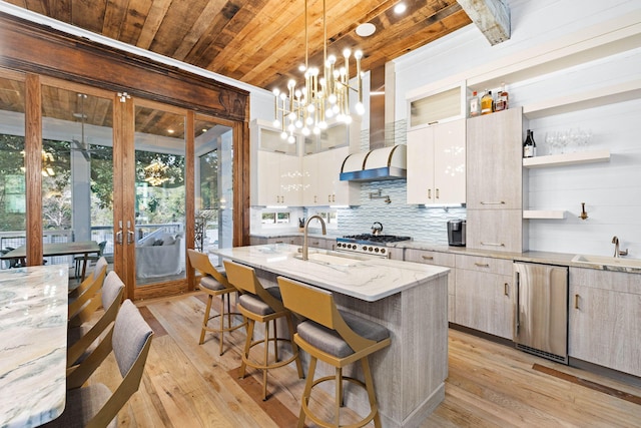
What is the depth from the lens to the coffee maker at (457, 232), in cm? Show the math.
Opposite edges: (456, 219), (456, 246)
True size across the line of sight ≈ 31.5 cm
Size in pixels = 246 - 219 = 27 px
Focal length ≈ 290 px
Depth = focal length * true size / size in pixels = 290 * 31.5 / 27 = 338.3 cm
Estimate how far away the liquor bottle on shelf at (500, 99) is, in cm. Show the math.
Opposite edges: (502, 84), (501, 110)
True size across the line of sight ≈ 27.8 cm
Size in pixels = sqrt((502 - 501)^2 + (110 - 84)^2) = 26 px
Depth = focal length * true size / size in pixels = 290 * 27.8 / 26 = 310.1 cm
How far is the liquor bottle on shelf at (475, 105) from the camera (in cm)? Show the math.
Opposite edges: (474, 90), (474, 116)
True size across the line of sight ≈ 28.8 cm
Size in pixels = 116 - 90 = 26 px
Depth = focal length * true size / size in pixels = 290 * 28.8 / 26 = 321.2 cm
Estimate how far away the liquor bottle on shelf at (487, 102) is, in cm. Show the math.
Opposite edges: (487, 91), (487, 114)
True size across the line of sight ≈ 24.4 cm
Size in pixels = 114 - 91 = 23 px
Depth = focal length * true size / size in pixels = 290 * 24.4 / 23 = 307.7 cm
